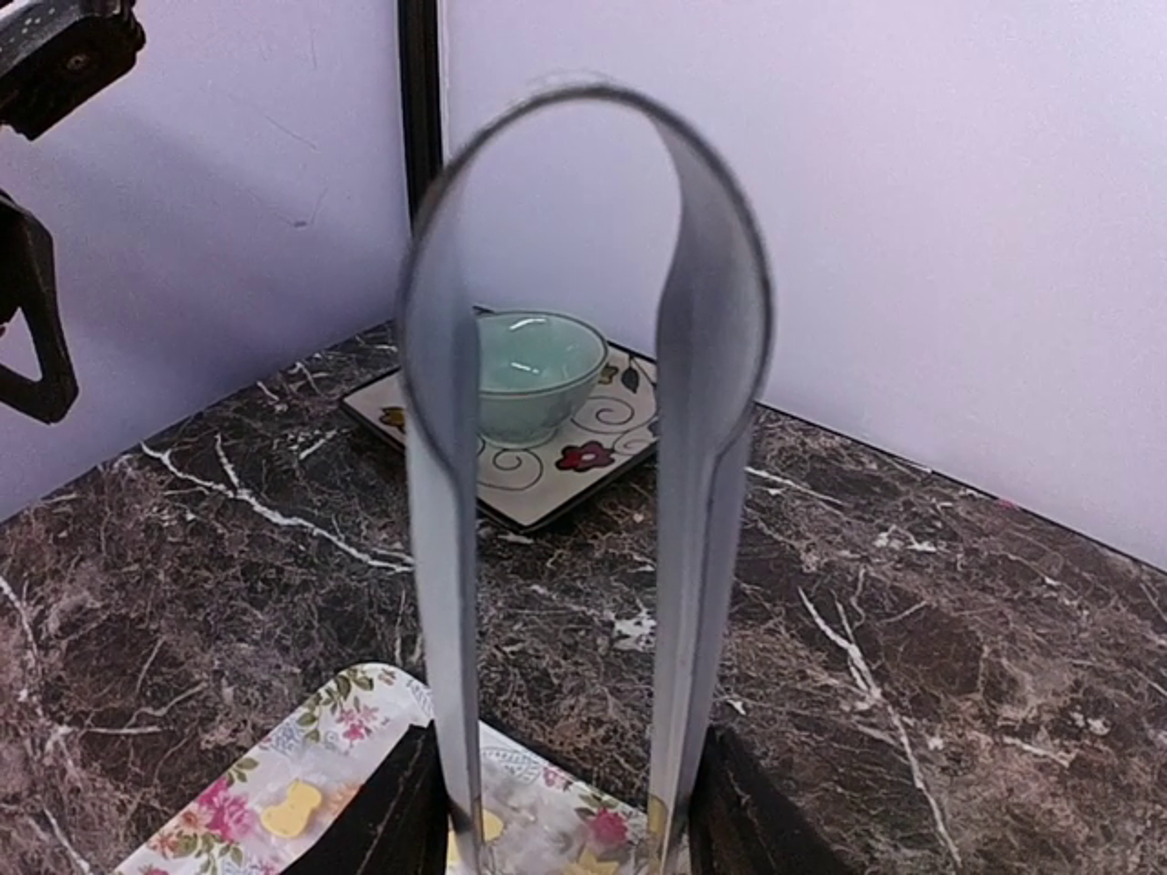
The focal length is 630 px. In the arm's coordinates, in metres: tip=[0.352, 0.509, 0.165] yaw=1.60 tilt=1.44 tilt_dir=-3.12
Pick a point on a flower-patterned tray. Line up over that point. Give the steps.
Flower-patterned tray: at (529, 487)
Spot straight below the gripper: below the picture
Gap right in the picture ≈ -0.019 m
Gap up in the picture ≈ 0.248 m
Picture right, in the arm's axes = (cos(yaw), sin(yaw)) = (cos(1.60), sin(1.60)) = (-0.029, 1.000)
Picture up, in the arm's axes = (-sin(yaw), cos(yaw)) = (-1.000, -0.029)
Move = gap right · picture right + gap up · picture up = -0.019 · (-0.029, 1.000) + 0.248 · (-1.000, -0.029) = (-0.247, -0.026) m
Target = tip + move = (0.352, 0.509) + (-0.247, -0.026) = (0.105, 0.483) m
Length of the move = √((-0.247)² + (-0.026)²) = 0.248 m
Lined up to begin with (within 0.02 m)? 0.248 ≥ 0.02, so no
